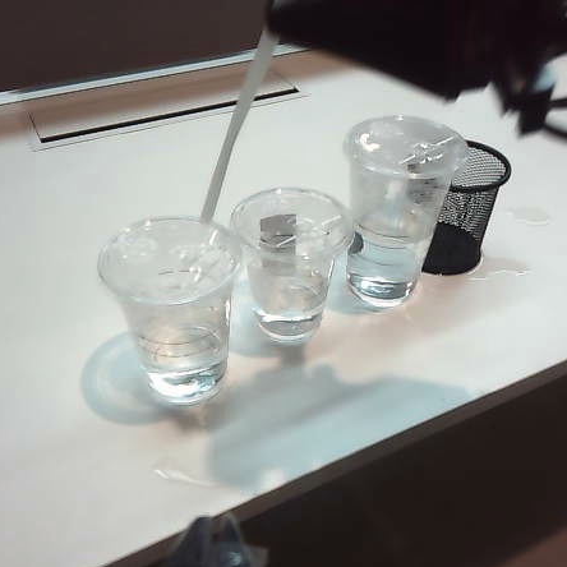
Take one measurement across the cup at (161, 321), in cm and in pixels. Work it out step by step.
True span ≈ 13.3 cm
Endpoints: (152, 389), (175, 217)
Span in pixels = √((175 − 152)² + (389 − 217)²) = 174 px
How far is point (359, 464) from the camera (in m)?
0.431
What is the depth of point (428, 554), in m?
1.136
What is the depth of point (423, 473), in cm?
126.4
